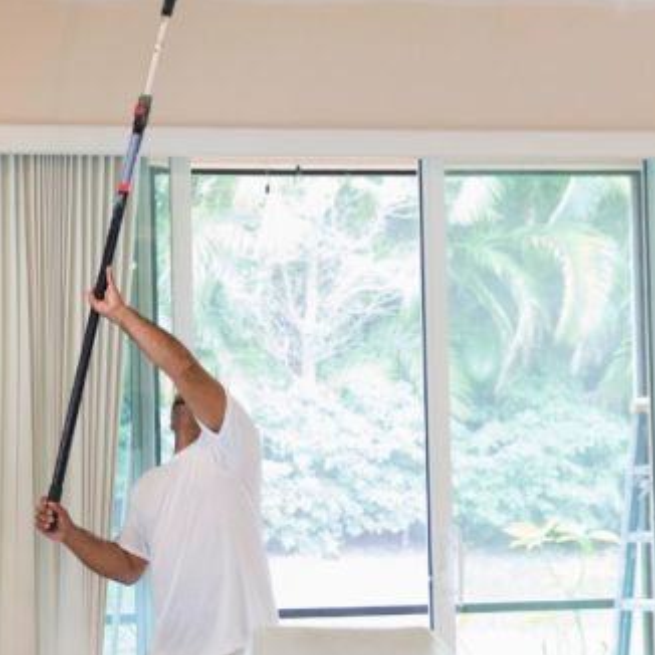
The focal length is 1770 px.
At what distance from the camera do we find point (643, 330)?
16.4ft

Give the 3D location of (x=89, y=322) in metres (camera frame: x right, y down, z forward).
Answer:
(-0.57, -0.01, 4.30)

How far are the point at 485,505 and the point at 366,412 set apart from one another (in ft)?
1.38

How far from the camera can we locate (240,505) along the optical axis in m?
4.28

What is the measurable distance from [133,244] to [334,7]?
84 cm

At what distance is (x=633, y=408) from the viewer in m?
4.99

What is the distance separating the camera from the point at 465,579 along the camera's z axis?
4.86 metres

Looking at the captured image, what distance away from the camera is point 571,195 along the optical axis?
498 centimetres

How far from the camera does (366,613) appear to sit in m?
4.83

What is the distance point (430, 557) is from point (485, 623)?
26 centimetres

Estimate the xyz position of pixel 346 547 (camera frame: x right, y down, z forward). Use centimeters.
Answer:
(5, 60, 482)

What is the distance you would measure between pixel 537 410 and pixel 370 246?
2.15ft

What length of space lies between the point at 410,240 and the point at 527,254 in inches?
13.1

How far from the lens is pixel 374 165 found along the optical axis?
4905mm

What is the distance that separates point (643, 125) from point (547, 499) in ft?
3.52

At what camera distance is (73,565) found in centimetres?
449

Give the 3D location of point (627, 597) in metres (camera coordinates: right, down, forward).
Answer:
(0.86, 0.77, 4.99)

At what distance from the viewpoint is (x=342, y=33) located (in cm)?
477
